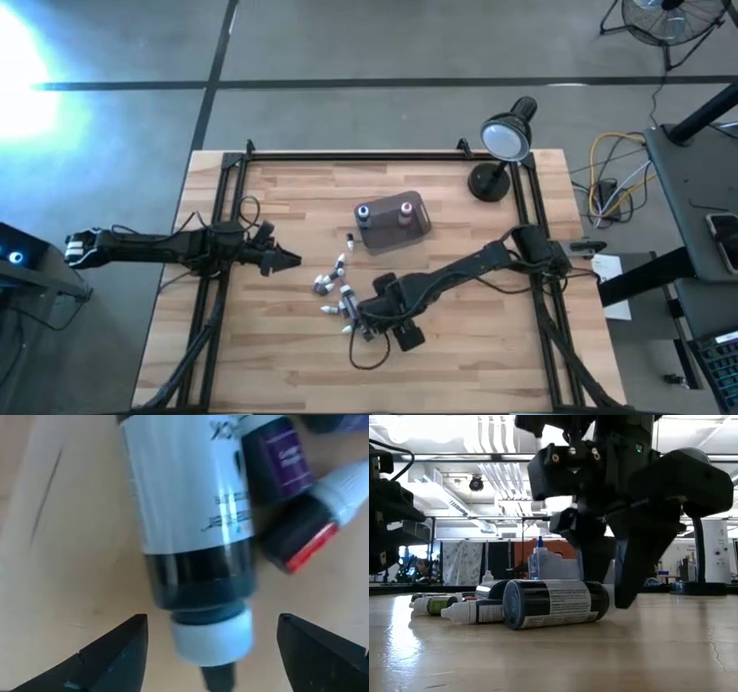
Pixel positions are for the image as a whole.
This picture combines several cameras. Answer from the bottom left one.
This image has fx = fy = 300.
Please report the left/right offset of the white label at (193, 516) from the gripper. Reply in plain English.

Approximately 1.0 cm to the left.

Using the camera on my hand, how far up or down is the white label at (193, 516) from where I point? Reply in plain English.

Shift 4.3 cm up to line up.

